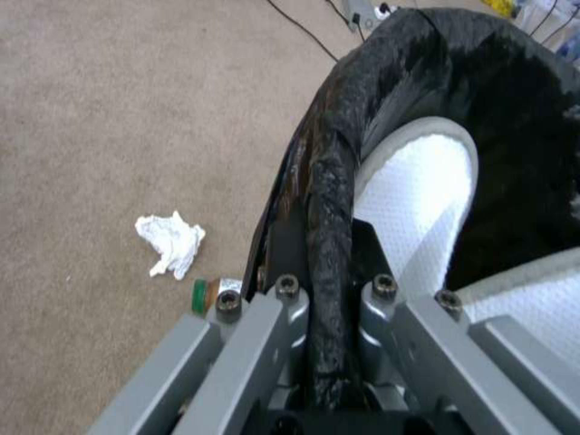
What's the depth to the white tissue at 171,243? 51.6 cm
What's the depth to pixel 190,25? 96.3 cm
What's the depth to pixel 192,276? 51.9 cm
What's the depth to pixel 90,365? 41.0 cm
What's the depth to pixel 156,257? 52.0 cm
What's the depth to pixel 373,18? 136.0 cm
